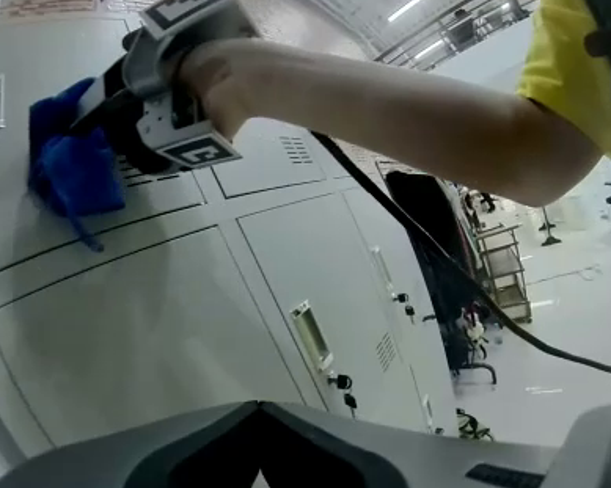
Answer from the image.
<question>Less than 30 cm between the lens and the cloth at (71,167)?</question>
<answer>Yes.</answer>
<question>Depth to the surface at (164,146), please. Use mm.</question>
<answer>About 150 mm.</answer>
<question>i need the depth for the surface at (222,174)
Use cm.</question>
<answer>About 31.0 cm.</answer>
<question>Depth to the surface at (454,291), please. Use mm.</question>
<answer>About 1268 mm.</answer>
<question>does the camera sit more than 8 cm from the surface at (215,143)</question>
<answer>Yes.</answer>
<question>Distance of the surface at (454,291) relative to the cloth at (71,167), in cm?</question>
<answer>About 157.6 cm.</answer>
